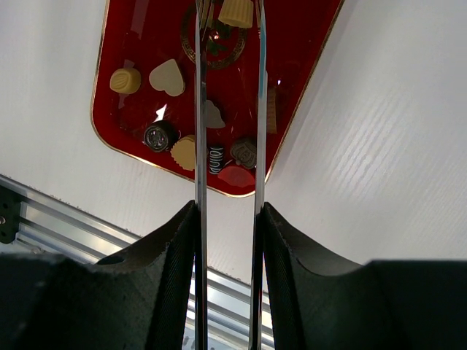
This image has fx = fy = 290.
Width across the cream heart located at (166, 78), please. I need it in cm.
2.6 cm or so.

How long would a straight line from the cream heart located at (166, 78) to the red tray located at (147, 33) be? I need it in cm.
It's about 4.3 cm.

